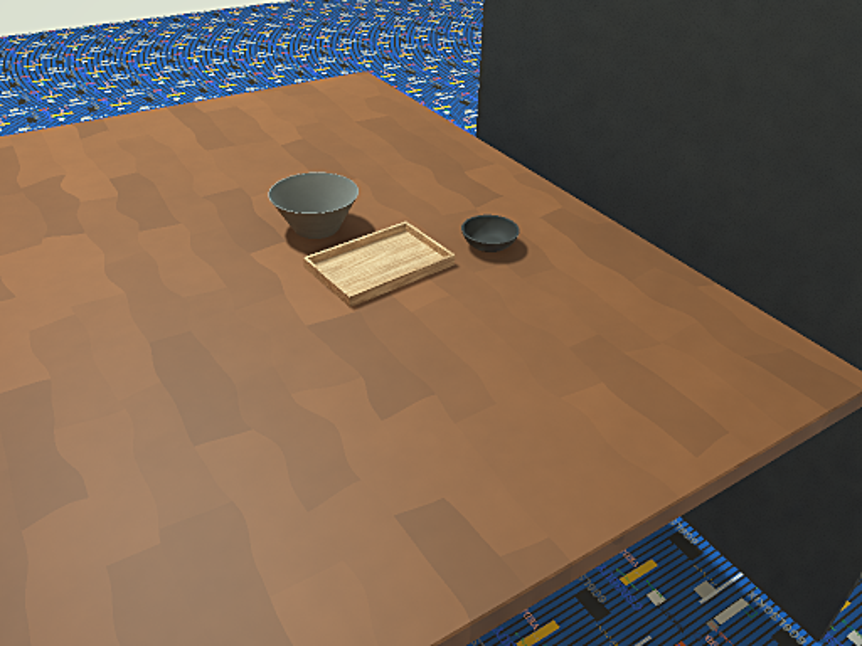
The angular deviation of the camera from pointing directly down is 53°.
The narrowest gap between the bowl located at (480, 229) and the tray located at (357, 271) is 1.2 in.
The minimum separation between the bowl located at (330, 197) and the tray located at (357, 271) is 1.4 in.
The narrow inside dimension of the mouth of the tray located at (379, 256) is 4.0 in.
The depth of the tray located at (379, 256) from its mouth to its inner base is 0.5 in.
